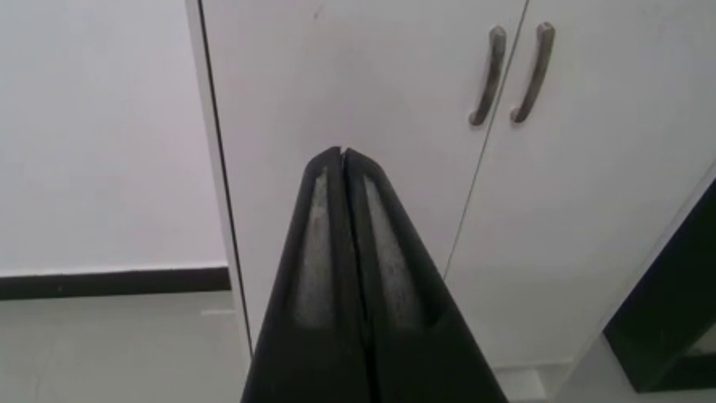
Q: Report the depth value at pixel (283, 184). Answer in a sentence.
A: From the viewpoint of this photo, pixel (283, 184) is 18.7 in away.
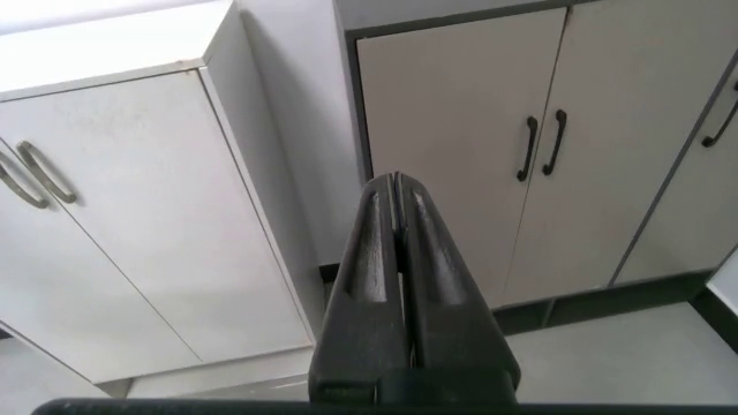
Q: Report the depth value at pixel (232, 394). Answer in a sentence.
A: From the viewpoint of this photo, pixel (232, 394) is 34.1 in away.
